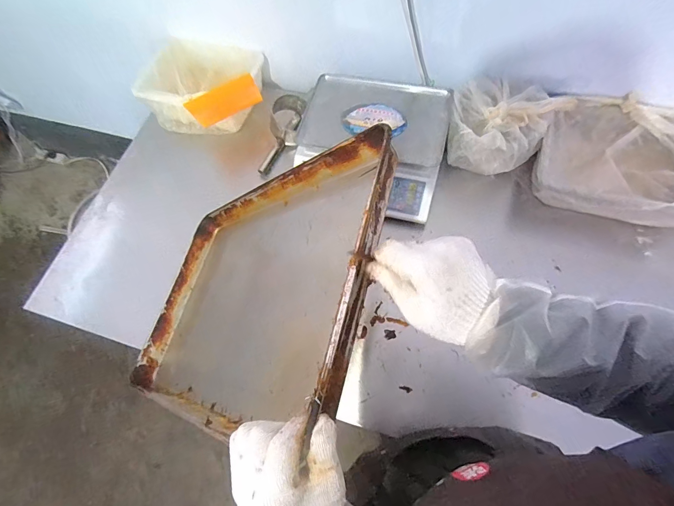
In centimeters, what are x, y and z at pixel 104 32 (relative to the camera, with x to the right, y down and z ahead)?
(-103.2, -98.0, 160.6)

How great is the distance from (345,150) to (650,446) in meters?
0.438

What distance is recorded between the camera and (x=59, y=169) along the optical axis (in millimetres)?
2119

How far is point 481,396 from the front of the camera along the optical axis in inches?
26.64

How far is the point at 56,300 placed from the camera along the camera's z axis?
866 mm

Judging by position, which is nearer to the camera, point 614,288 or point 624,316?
point 624,316

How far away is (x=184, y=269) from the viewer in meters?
0.845

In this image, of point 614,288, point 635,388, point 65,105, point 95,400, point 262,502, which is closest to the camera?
point 262,502

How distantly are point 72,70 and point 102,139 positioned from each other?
0.339m

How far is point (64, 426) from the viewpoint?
1.550m

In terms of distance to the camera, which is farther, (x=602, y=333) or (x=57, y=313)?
(x=57, y=313)

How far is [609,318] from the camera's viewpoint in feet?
1.062

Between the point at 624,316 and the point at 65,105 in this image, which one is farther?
the point at 65,105

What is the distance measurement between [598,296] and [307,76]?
91.2 cm

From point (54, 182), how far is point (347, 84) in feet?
6.730

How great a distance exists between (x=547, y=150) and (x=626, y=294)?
345mm

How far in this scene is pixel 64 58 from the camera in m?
1.659

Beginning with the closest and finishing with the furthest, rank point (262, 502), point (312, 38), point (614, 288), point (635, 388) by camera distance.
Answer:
point (262, 502) → point (635, 388) → point (614, 288) → point (312, 38)

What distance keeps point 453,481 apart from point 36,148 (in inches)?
102.39

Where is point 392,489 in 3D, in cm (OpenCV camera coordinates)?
(6.5, 27.3, 41.0)

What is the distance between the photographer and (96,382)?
1552mm

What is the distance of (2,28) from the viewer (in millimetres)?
1574

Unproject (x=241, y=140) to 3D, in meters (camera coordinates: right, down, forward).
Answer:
(-0.270, -0.318, 1.023)
